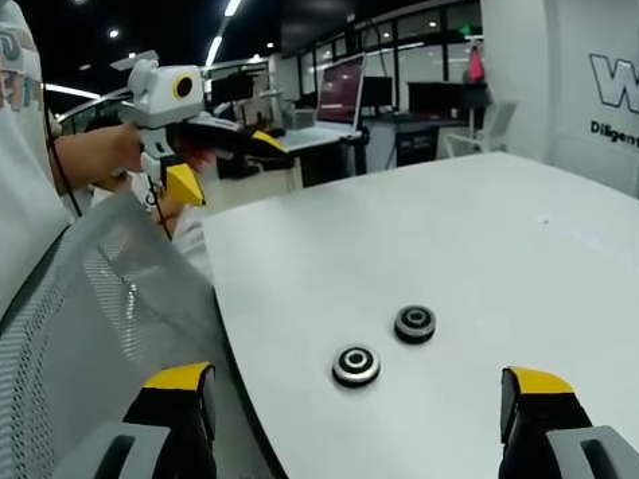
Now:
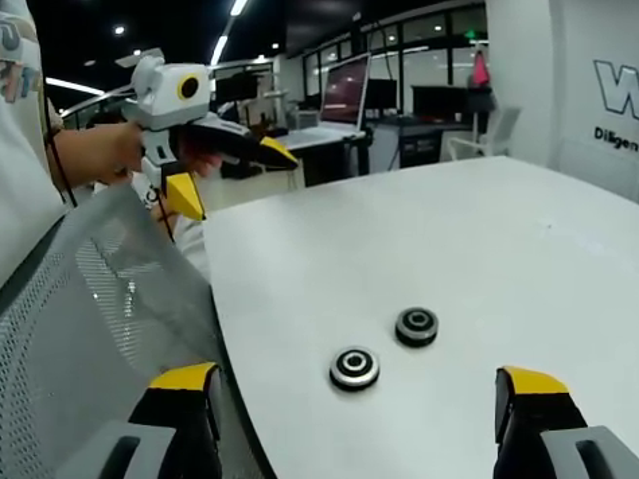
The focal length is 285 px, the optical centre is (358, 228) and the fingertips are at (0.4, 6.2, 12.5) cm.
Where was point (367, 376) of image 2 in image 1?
[368, 372]
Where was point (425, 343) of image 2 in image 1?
[423, 340]
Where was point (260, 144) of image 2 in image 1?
[252, 137]
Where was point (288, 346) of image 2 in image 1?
[291, 345]
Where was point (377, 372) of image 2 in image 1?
[377, 368]
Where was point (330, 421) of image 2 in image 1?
[333, 419]
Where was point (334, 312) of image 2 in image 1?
[334, 311]
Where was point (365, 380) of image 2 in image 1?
[366, 376]
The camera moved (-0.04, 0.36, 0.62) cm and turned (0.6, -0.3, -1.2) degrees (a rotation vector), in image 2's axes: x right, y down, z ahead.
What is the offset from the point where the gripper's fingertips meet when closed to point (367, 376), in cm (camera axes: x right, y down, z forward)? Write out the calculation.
Same point in image 1: (368, 372)
Lens distortion: too large to triangulate
Depth by eye ≈ 21.3 cm
Right of the camera ≈ 0.8 cm
Down from the camera ≈ 12.2 cm
From the fingertips = (right, down, depth) - fingertips = (0.8, 12.2, 21.3) - (0.4, 6.2, 12.5) = (0.4, 6.0, 8.8) cm
Between the fingers? no
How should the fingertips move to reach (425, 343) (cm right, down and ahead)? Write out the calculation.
Same point in image 1: (423, 340)
Lens distortion: small
Corrected for the turn = (423, 340) rotated by (-0.6, 0.3, 1.2) degrees = (422, 345)
Shift in x = 422 - 425 = -3 px, too small to triangulate
Depth by eye ≈ 25.7 cm
Right of the camera ≈ 6.6 cm
Down from the camera ≈ 11.3 cm
From the fingertips = (right, down, depth) - fingertips = (6.6, 11.3, 25.7) - (0.4, 6.2, 12.5) = (6.2, 5.1, 13.2) cm
Between the fingers? no
